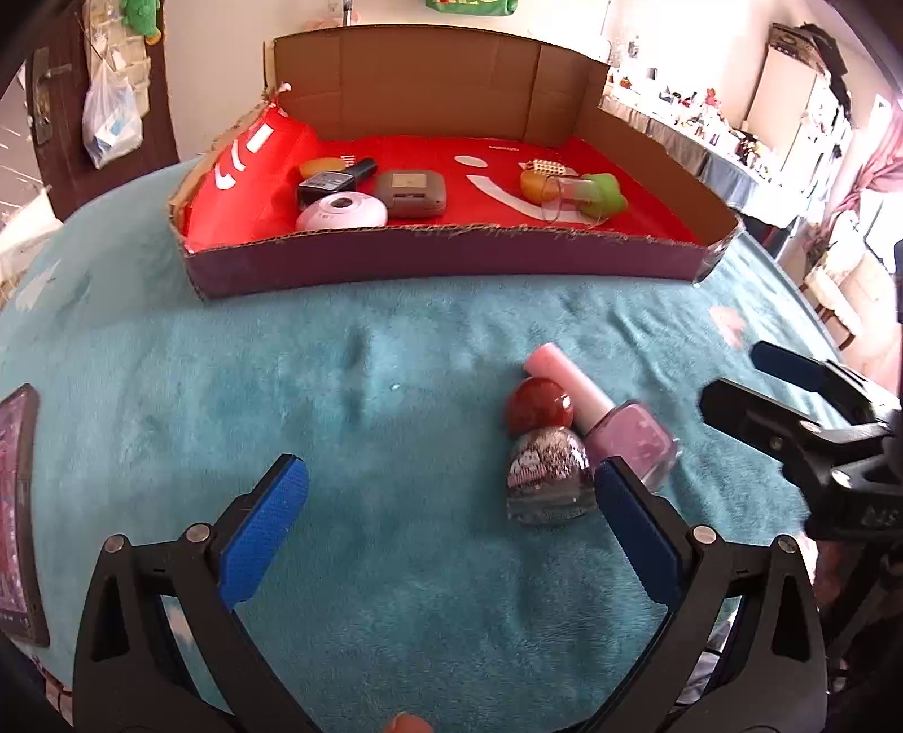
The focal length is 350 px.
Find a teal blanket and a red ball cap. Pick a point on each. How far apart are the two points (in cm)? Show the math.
Teal blanket: at (367, 395), depth ~ 14.0 cm
Red ball cap: at (539, 409), depth ~ 12.3 cm
Gap in the image plane ~ 6.6 cm
Depth gap = 14.0 - 12.3 = 1.7 cm
Distance = sqrt(gap in the image plane**2 + depth gap**2) = sqrt(6.6**2 + 1.7**2) = 6.8 cm
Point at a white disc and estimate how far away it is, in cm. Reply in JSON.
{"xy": [342, 213], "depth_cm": 17.4}
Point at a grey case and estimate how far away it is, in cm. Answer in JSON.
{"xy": [410, 193], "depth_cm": 20.3}
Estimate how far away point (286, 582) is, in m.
0.09
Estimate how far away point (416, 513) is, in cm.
11.4
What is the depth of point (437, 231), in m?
0.15
